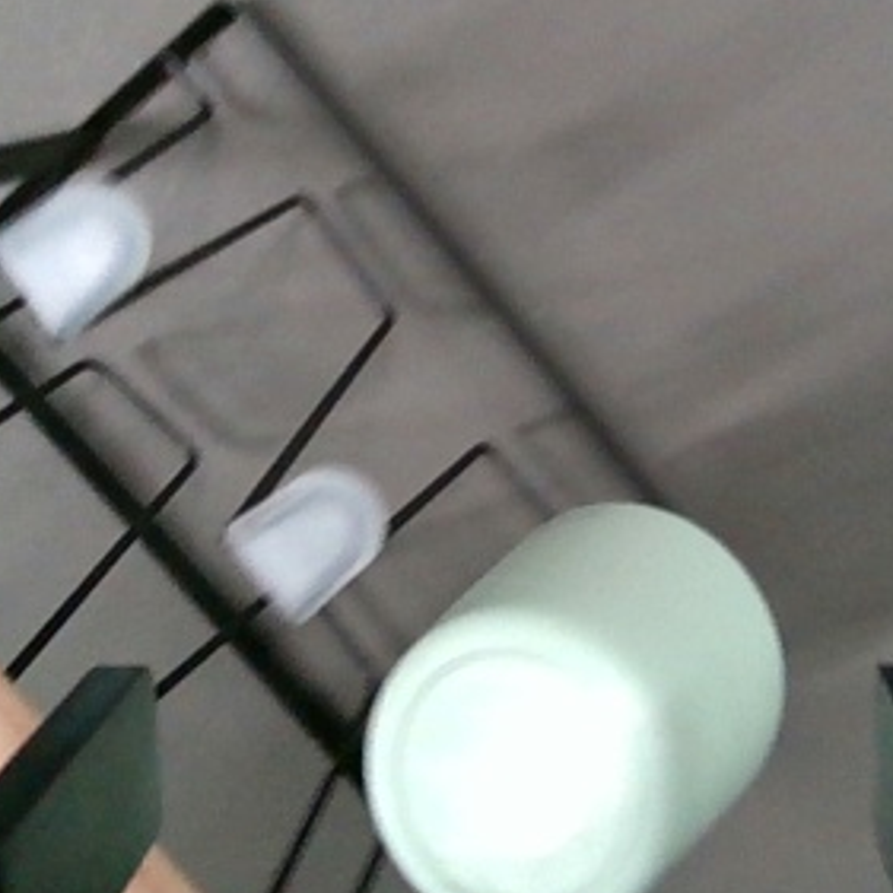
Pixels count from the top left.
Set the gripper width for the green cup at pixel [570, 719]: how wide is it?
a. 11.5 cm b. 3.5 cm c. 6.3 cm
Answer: c
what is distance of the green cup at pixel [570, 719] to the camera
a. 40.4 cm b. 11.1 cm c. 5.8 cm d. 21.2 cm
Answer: d
